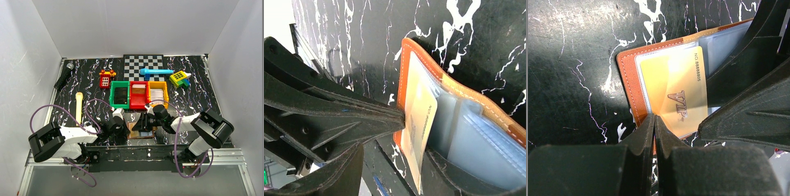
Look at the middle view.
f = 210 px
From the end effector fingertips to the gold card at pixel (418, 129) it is 1.0 in.
